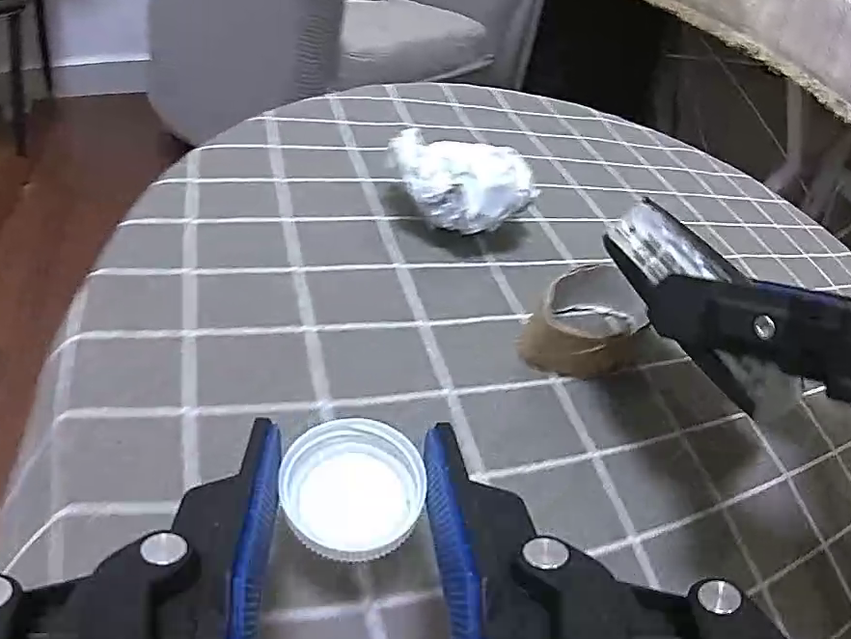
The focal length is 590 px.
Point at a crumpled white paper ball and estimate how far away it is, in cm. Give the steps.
Location: (461, 180)
Edge pixels: (395, 172), (533, 201)
Span in the image = √((533 − 395)² + (201 − 172)²) = 141 px
Real span ≈ 5.8 cm
Depth = focal length × real span ÷ span in the image = 590 × 5.8 ÷ 141 = 24.3 cm
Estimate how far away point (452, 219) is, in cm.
23.4
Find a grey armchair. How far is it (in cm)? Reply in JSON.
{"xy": [299, 6], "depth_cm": 76.9}
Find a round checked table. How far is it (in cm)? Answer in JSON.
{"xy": [259, 276], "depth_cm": 21.7}
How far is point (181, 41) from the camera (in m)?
1.002
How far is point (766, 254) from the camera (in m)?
0.291
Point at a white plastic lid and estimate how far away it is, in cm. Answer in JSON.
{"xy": [350, 504], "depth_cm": 12.0}
